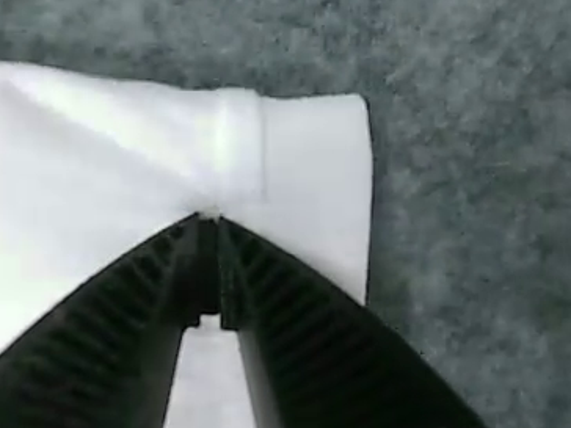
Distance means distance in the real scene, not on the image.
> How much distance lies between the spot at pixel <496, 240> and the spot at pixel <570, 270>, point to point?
1.7 cm
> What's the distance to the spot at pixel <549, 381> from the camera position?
15.2 cm
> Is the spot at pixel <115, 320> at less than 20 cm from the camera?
yes
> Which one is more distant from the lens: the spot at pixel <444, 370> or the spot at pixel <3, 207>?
the spot at pixel <444, 370>
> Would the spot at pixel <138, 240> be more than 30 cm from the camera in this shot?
no
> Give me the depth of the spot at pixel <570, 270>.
14.3 cm
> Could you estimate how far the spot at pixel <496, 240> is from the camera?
14.0 cm
